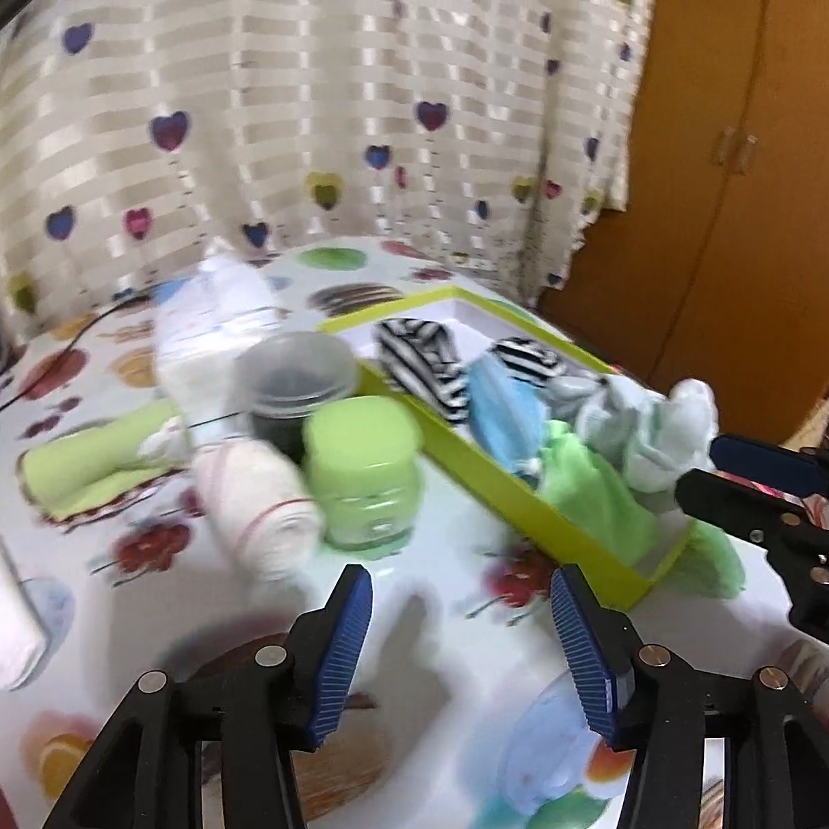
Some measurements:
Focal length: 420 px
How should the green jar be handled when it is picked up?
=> Grip its sides and keep it upright.
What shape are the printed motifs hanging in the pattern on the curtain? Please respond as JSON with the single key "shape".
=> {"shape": "heart"}
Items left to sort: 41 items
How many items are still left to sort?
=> 41 items
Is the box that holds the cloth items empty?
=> No, it contains several items.
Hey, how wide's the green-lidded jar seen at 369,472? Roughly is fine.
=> 5 centimeters
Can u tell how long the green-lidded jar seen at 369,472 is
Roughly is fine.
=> 8 centimeters
